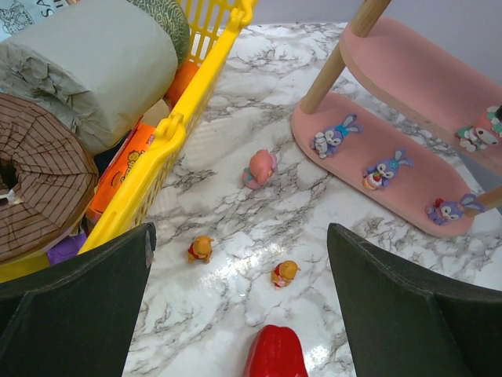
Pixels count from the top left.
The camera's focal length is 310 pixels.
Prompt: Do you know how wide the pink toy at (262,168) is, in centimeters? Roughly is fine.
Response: 4 centimeters

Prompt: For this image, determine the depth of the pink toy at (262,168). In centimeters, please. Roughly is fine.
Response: 45 centimeters

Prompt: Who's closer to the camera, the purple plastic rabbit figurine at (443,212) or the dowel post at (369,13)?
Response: the dowel post

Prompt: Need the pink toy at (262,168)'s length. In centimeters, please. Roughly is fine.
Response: 7 centimeters

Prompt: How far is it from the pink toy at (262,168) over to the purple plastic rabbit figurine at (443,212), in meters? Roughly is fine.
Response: 0.32 meters

